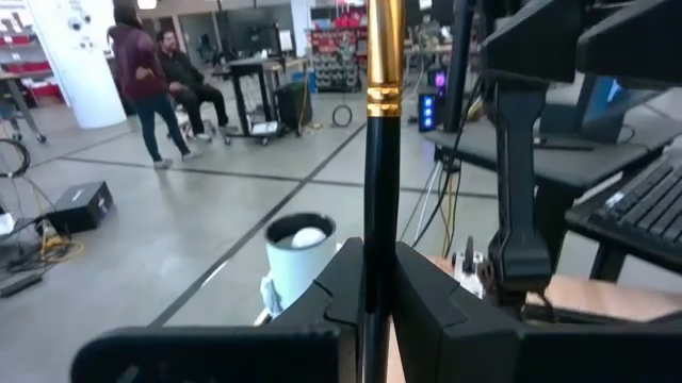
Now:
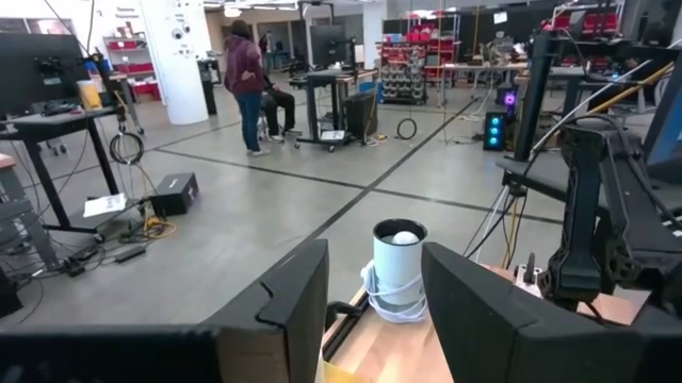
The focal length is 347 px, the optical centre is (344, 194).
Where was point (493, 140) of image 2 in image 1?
[428, 122]
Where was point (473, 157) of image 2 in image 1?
[410, 140]
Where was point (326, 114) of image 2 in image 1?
[256, 106]
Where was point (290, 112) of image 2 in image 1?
[220, 107]
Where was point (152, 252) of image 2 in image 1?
[53, 278]
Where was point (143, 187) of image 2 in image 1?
[37, 204]
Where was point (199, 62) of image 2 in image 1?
[109, 57]
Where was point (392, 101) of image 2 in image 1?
[326, 90]
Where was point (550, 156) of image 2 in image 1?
[480, 126]
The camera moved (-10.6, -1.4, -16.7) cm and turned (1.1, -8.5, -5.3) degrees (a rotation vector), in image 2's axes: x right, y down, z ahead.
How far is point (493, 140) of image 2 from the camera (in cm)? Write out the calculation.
In image 1: (428, 122)
Lens distortion: small
Corrected for the turn = (428, 122) rotated by (-1.1, 8.5, 5.3) degrees = (491, 136)
Parallax in y = 136 - 140 = -4 px, too small to triangulate
Depth by eye ≈ 404.4 cm
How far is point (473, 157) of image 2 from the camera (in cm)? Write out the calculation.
In image 1: (410, 140)
Lens distortion: small
Corrected for the turn = (410, 140) rotated by (-1.1, 8.5, 5.3) degrees = (470, 154)
Parallax in x = 470 - 473 = -3 px, too small to triangulate
Depth by eye ≈ 390.9 cm
